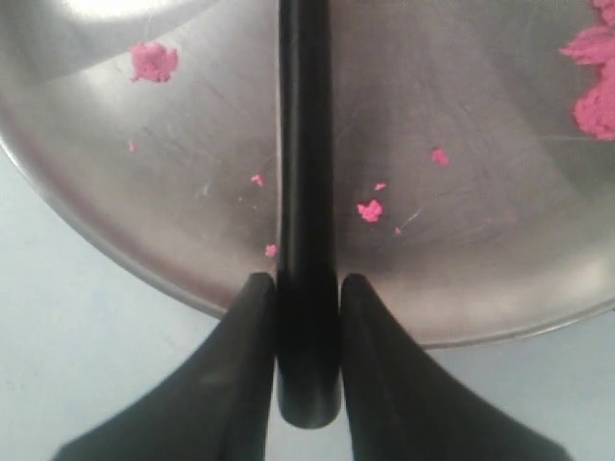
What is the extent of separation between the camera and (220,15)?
0.414 feet

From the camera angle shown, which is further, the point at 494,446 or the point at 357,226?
the point at 357,226

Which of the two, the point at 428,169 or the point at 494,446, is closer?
the point at 494,446

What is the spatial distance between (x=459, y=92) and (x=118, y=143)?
95mm

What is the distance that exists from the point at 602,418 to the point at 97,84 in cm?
18.2

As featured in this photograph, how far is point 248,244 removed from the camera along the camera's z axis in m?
0.14

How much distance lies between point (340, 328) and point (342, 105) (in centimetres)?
6.5

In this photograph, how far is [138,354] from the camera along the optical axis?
159 mm

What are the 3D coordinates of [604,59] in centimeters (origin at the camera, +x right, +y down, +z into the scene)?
(7.5, -3.8, 12.0)

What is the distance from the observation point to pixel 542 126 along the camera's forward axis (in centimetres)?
12.5

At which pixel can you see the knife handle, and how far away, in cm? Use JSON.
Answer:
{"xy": [305, 143], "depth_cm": 12.0}

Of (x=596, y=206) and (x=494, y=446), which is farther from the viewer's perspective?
(x=596, y=206)

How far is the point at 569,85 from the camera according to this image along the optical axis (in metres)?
0.12

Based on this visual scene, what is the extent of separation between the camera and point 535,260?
0.421 ft

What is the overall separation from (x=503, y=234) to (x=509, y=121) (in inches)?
1.19

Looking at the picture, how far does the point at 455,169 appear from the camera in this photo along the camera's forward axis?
12.9 cm

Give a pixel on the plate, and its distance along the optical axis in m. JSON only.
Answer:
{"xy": [197, 125], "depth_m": 0.132}

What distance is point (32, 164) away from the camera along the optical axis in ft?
0.44

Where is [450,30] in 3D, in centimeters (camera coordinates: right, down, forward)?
(3.7, -4.6, 12.2)
